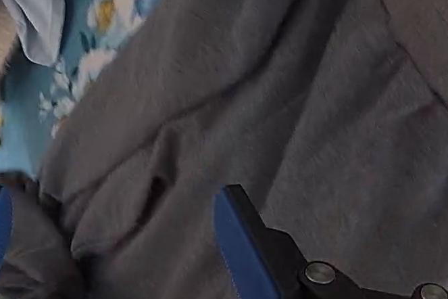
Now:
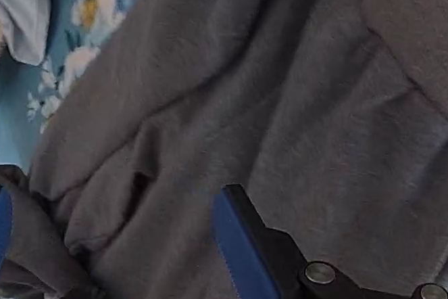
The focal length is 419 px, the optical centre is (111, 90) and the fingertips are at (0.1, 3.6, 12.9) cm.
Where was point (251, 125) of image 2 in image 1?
[273, 132]
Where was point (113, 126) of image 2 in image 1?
[131, 130]
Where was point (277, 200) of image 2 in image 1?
[298, 207]
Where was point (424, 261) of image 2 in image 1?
[440, 269]
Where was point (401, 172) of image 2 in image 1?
[423, 183]
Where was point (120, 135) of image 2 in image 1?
[138, 139]
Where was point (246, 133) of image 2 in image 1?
[267, 140]
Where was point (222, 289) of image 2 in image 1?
[231, 292]
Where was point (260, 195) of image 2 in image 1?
[281, 202]
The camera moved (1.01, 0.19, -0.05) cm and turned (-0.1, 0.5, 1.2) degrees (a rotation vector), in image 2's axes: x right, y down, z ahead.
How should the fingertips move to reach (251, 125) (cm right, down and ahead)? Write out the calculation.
In image 1: (273, 132)
Lens distortion: too large to triangulate
Depth by eye ≈ 19.7 cm
Right of the camera ≈ 6.9 cm
Down from the camera ≈ 1.7 cm
From the fingertips = (right, down, depth) - fingertips = (6.9, 1.7, 19.7) - (0.1, 3.6, 12.9) = (6.8, -1.9, 6.8) cm
Is that point where the fingertips would close? no
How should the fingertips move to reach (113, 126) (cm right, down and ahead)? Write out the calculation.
In image 1: (131, 130)
Lens distortion: small
Corrected for the turn = (131, 130) rotated by (0.1, -0.5, -1.2) degrees = (128, 129)
Shift in x = 128 - 113 = 15 px
Pixels from centre = 128 - 111 = 17 px
Depth = (focal length · move right - pixels from centre · move ahead) / shift = (419 · 1.01 - 17 · (-0.05)) / 15 = (423.19 - (-0.85)) / 15 = 424.04 / 15 = 28.3 cm
Right of the camera = (x - centre x) · depth / focal length = (113 - 111) · 28.3 / 419 = 0.1 cm
Down from the camera = (y - centre y) · depth / focal length = (126 - 90) · 28.3 / 419 = 2.4 cm
From the fingertips = (right, down, depth) - fingertips = (0.1, 2.4, 28.3) - (0.1, 3.6, 12.9) = (0.0, -1.2, 15.4) cm
Is that point where the fingertips would close? no
